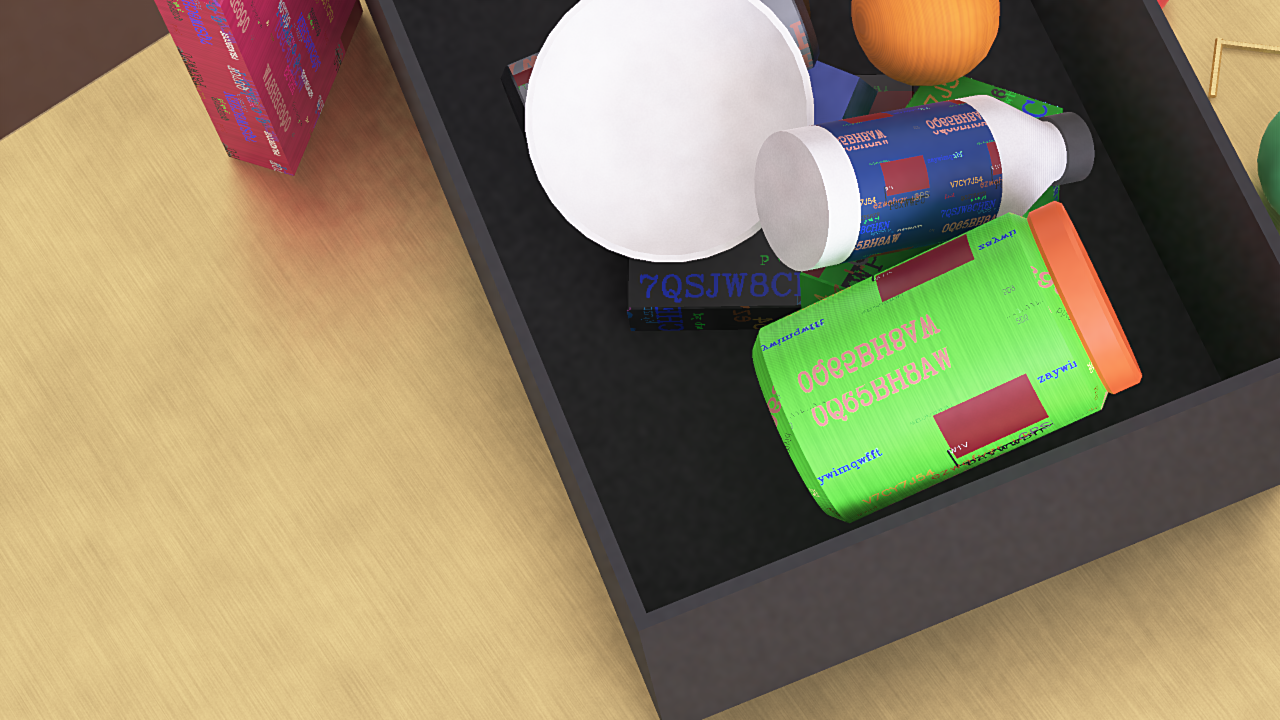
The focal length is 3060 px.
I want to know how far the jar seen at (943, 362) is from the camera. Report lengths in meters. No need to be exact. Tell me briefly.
It's about 1.2 m away.

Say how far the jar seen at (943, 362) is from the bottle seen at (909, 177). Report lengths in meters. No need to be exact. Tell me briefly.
~0.1 m

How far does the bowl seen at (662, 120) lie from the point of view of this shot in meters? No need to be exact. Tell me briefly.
The bowl seen at (662, 120) sits about 1.3 m away.

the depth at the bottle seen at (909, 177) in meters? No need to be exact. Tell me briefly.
Around 1.2 m.

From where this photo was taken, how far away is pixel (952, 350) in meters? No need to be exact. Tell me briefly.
1.2 m.

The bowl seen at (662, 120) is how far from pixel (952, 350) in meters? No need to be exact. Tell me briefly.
The distance is about 0.2 m.

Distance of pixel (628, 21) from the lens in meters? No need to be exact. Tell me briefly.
Looks like 1.3 m.

